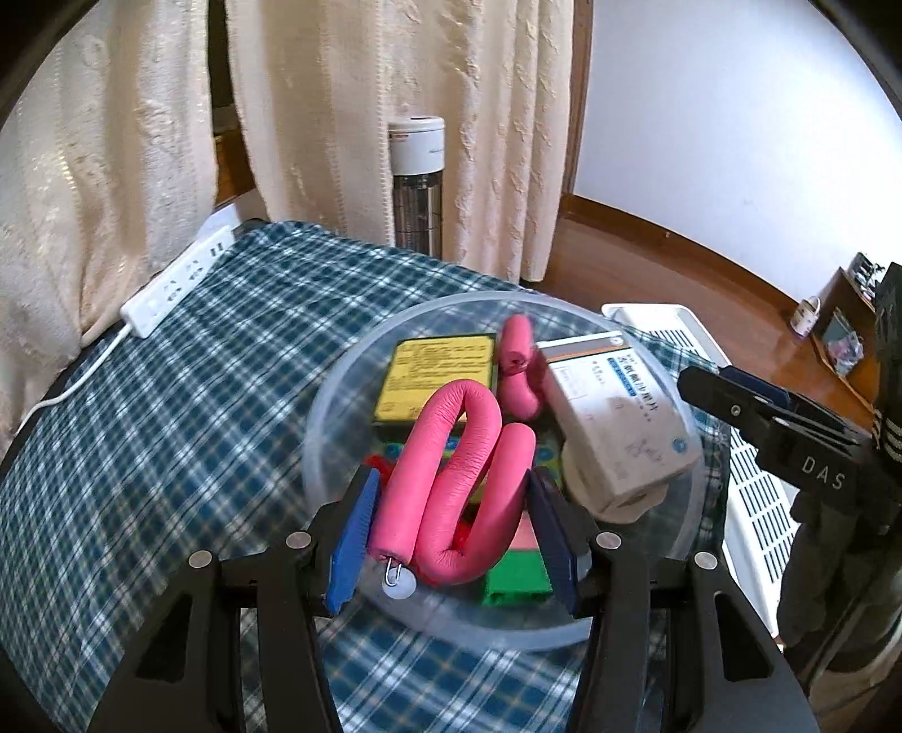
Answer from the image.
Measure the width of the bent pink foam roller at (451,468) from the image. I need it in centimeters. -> 5cm
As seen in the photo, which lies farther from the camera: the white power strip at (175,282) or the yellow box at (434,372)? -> the white power strip
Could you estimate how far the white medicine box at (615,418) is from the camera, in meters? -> 0.17m
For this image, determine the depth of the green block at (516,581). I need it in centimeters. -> 12cm
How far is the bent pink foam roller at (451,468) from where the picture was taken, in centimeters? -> 12cm
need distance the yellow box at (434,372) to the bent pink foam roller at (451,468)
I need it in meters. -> 0.09m
